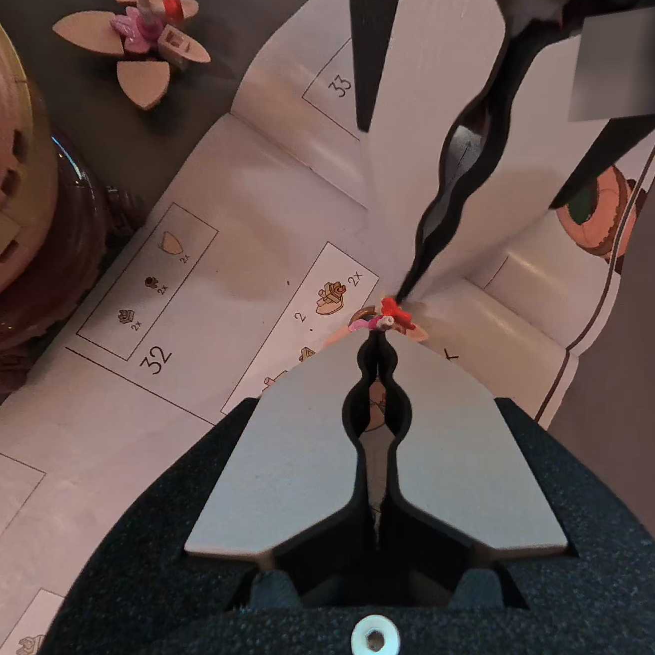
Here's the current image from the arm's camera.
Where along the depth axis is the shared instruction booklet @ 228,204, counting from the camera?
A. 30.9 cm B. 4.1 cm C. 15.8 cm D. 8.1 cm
C.

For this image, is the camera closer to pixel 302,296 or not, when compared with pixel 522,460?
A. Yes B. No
B.

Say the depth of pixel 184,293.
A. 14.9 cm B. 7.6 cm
A.

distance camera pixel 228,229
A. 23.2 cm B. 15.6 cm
B.

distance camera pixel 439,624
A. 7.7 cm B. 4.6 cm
B.

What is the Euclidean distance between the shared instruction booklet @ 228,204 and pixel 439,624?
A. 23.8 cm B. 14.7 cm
B.

